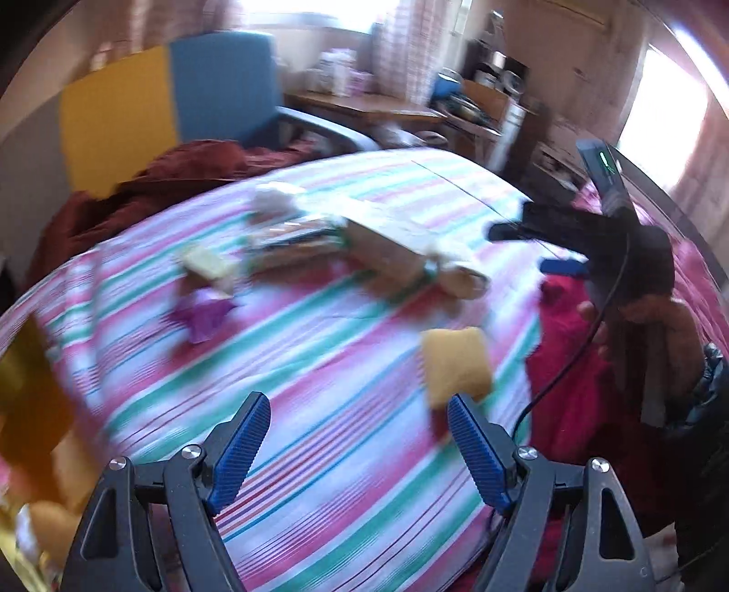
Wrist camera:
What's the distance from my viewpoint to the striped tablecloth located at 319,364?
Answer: 9.0 inches
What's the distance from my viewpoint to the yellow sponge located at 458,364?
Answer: 8.1 inches
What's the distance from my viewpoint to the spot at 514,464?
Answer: 2.6 inches
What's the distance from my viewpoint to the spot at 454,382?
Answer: 7.8 inches
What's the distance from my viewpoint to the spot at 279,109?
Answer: 30.3 inches
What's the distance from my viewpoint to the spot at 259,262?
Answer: 10.8 inches
